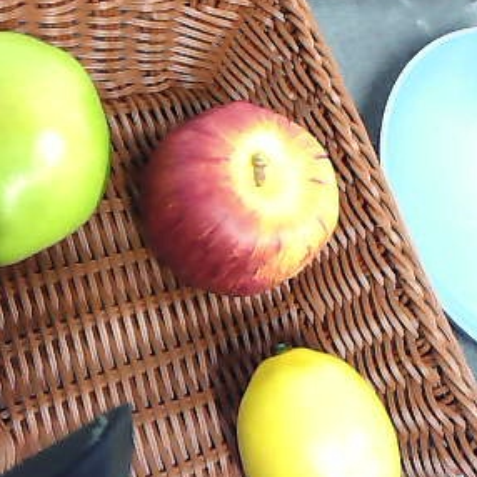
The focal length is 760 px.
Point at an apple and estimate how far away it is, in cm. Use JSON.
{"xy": [239, 199], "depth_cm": 26.6}
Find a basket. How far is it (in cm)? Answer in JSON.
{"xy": [144, 307], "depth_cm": 31.0}
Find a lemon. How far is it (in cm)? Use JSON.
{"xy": [316, 449], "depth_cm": 26.7}
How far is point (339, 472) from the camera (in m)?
0.266
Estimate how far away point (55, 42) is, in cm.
30.5
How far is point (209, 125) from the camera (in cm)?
27.0
